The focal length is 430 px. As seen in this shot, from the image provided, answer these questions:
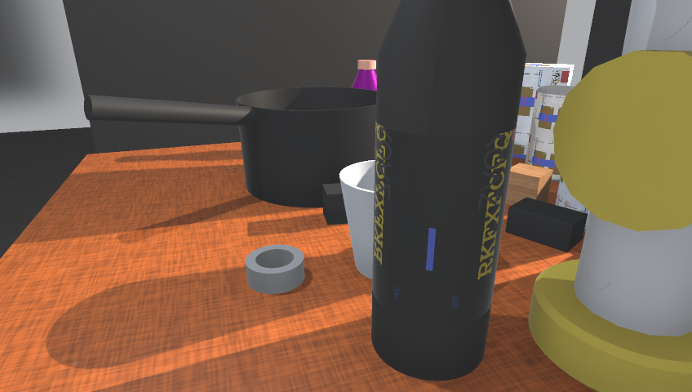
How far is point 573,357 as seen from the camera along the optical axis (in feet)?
0.835

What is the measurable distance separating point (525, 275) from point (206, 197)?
1.241 feet

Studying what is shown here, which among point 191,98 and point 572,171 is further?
point 191,98

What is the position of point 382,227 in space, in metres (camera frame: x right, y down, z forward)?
(0.021, 0.018, 0.247)

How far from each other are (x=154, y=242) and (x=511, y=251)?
348 mm

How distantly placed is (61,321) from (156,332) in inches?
2.98

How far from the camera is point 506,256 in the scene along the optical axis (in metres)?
0.402

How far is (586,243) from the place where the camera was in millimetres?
272

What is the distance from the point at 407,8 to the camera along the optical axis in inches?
8.14

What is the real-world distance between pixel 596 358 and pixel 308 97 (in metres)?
0.515

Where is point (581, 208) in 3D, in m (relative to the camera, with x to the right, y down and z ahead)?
(0.239, 0.013, 0.437)

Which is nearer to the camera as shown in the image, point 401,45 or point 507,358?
point 401,45

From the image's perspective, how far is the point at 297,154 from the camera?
487 mm

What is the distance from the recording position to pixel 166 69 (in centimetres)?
83.0

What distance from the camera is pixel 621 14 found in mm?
905

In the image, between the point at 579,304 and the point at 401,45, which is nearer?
the point at 401,45

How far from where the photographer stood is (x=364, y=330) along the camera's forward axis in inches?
11.97
